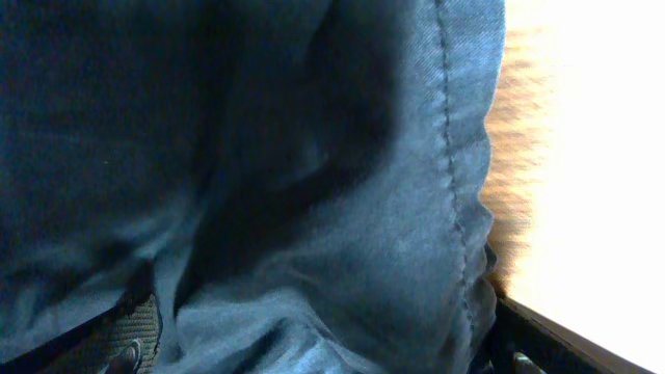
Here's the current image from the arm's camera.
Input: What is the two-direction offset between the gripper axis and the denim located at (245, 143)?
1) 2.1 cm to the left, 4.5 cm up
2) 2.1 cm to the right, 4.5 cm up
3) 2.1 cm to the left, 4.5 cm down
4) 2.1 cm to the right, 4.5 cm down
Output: 1
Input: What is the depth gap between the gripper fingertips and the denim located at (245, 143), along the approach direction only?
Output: 1.1 cm.
